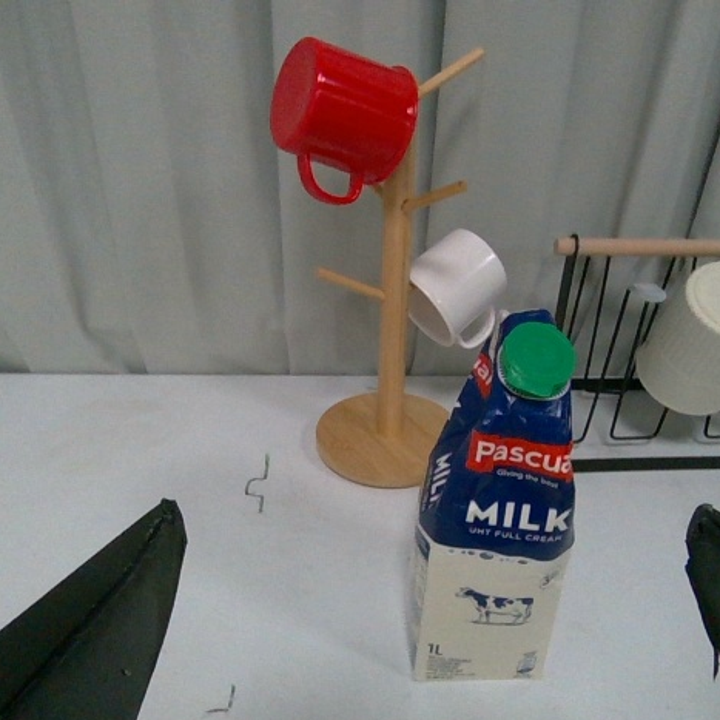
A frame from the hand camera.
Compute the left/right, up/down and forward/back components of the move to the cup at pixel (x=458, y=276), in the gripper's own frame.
2.3 inches to the right / 3.7 inches down / 14.2 inches forward
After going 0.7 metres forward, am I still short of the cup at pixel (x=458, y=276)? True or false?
false
